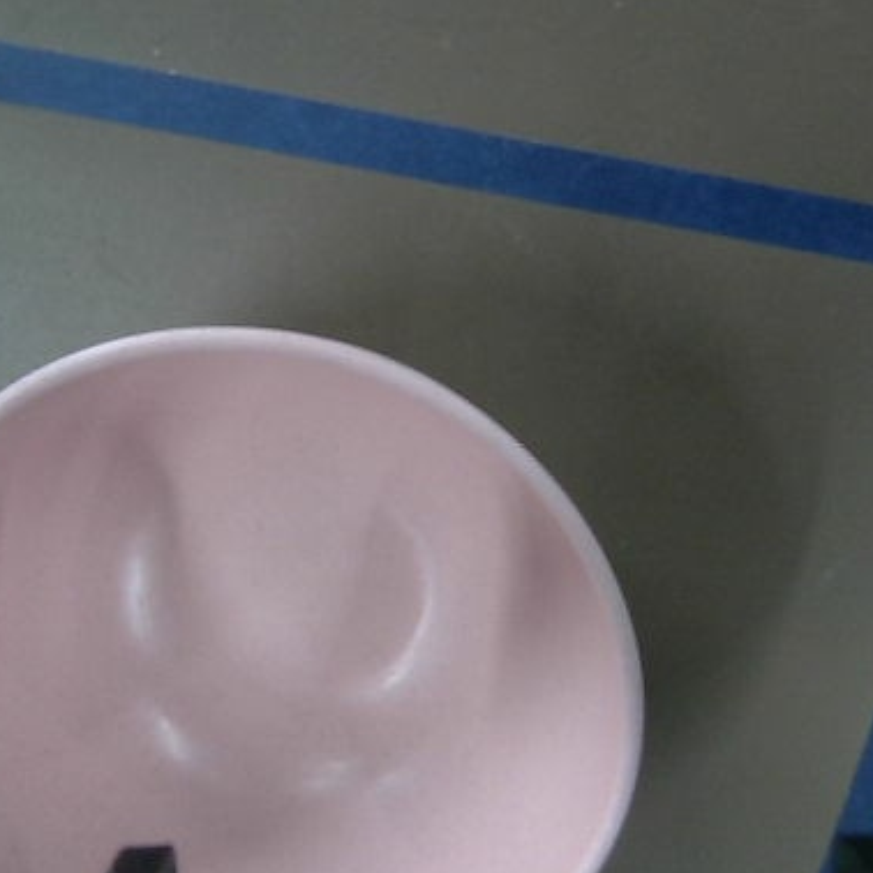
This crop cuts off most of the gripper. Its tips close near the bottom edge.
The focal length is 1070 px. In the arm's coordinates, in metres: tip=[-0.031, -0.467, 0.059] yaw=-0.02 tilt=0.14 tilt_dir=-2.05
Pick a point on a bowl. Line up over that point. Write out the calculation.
Bowl: pixel (232, 597)
Going straight down, the gripper lands at: (497, 764)
Error right in the picture ≈ -0.052 m
Error up in the picture ≈ 0.022 m
Picture right, in the arm's axes = (cos(yaw), sin(yaw)) = (cos(-0.02), sin(-0.02)) = (1.000, -0.020)
Picture up, in the arm's axes = (-sin(yaw), cos(yaw)) = (0.020, 1.000)
Move = error right * picture right + error up * picture up = -0.052 * (1.000, -0.020) + 0.022 * (0.020, 1.000) = (-0.052, 0.023) m
New position = tip + move = (-0.031, -0.467) + (-0.052, 0.023) = (-0.083, -0.444) m
Distance to move = sqrt((-0.052)^2 + 0.023^2) = 0.057 m
Lined up before moving (within 0.02 m)? 0.057 >= 0.02, so no
